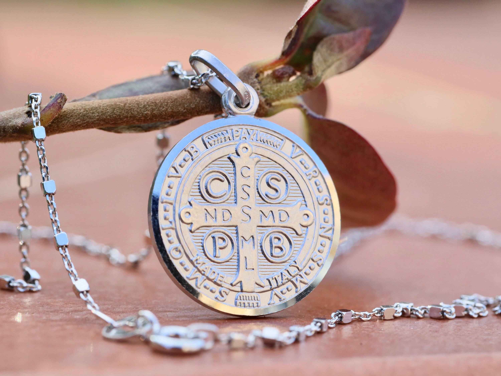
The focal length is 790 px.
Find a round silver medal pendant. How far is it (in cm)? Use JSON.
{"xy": [244, 213], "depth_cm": 7.9}
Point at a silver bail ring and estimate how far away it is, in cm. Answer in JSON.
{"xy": [221, 75], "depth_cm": 8.0}
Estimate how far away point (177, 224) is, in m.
0.075
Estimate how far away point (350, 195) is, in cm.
9.5
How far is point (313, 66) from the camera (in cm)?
8.6
